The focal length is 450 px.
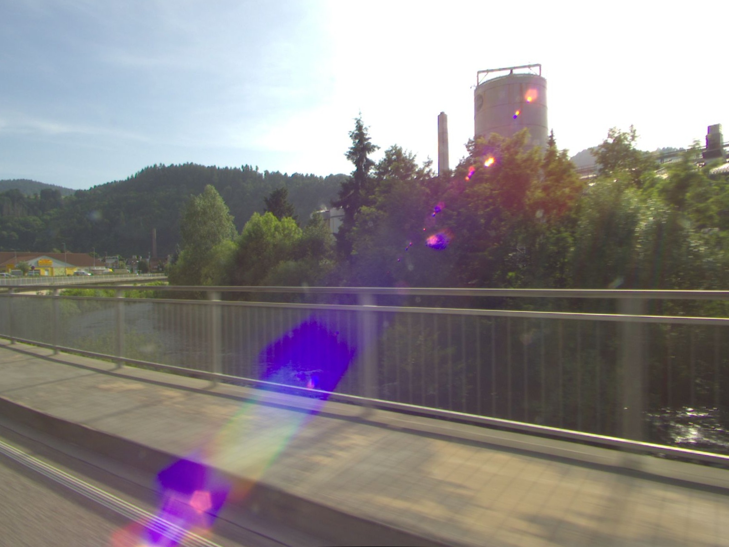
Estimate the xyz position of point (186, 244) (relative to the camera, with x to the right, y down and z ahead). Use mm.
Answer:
(-20743, -3261, 52621)

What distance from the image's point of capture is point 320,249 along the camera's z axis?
40.4 metres

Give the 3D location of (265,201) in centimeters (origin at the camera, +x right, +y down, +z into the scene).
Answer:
(-1404, -986, 6396)

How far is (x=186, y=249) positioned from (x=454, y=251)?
125ft

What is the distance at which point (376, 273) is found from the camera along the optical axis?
27.4 m

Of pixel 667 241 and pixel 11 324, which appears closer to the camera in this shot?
pixel 11 324

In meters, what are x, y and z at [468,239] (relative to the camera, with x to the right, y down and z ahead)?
(6.90, -2.12, 29.56)

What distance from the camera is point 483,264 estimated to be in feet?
77.3

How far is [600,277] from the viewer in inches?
774

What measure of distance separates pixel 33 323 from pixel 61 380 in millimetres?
3635

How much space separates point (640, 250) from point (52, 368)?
19.6m

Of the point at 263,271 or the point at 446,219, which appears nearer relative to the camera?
the point at 446,219

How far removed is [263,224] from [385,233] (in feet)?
61.0

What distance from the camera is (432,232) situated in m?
25.0

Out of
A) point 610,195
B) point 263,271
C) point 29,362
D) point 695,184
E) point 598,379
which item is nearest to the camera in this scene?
point 29,362

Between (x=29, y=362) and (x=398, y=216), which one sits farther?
(x=398, y=216)

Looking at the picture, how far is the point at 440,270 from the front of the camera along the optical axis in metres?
26.3

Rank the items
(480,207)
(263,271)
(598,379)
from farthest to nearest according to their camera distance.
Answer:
(263,271), (480,207), (598,379)

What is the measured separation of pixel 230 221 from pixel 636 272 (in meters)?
46.2

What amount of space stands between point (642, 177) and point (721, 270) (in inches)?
652

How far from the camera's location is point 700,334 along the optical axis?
16.6 metres

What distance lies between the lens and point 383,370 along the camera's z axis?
2097 cm

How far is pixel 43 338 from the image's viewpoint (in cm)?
858
